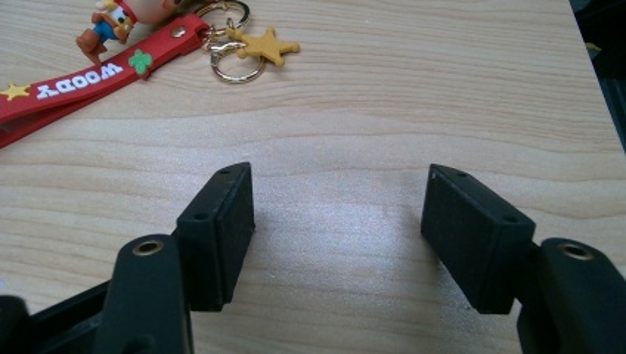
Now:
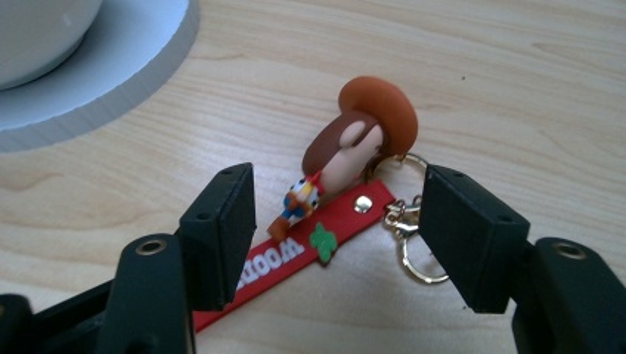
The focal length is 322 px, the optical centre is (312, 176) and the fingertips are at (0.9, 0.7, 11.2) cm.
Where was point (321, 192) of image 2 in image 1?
[128, 12]
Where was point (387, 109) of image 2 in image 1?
out of view
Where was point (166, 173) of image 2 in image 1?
out of view
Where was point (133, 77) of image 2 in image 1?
out of view
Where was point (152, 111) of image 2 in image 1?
out of view
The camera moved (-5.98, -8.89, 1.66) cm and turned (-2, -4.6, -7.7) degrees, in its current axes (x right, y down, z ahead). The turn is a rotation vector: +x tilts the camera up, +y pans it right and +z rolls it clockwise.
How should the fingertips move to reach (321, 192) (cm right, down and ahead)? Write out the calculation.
In image 1: (128, 12)
Lens distortion: small
Corrected for the turn = (128, 12) rotated by (2, 4.6, 7.7) degrees = (181, -17)
Parallax in y = -17 - 192 = -209 px
Pixels from centre = -17 - 176 = -193 px
Depth = (focal length * move down - pixels from centre * move ahead) / parallax = (322 * (-8.89) - (-193) * 1.66) / (-209) = (-2862.58 - (-320.38)) / (-209) = -2542.2 / (-209) = 12.2 cm
Right of the camera = (x - centre x) * depth / focal length = (321 - 312) * 12.2 / 322 = 0.3 cm
Down from the camera = (y - centre y) * depth / focal length = (192 - 176) * 12.2 / 322 = 0.6 cm
From the fingertips = (right, down, depth) - fingertips = (0.3, 0.6, 12.2) - (0.9, 0.7, 11.2) = (-0.6, -0.1, 1.0) cm
Between the fingers? maybe
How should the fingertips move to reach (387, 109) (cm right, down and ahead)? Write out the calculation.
In image 1: out of view, so can't triangulate
Depth by eye ~ 11.9 cm
Right of the camera = (x - centre x) * depth / focal length = (387 - 312) * 11.9 / 322 = 2.8 cm
Down from the camera = (y - centre y) * depth / focal length = (109 - 176) * 11.9 / 322 = -2.5 cm
From the fingertips = (right, down, depth) - fingertips = (2.8, -2.5, 11.9) - (0.9, 0.7, 11.2) = (1.9, -3.2, 0.7) cm
Between the fingers? no
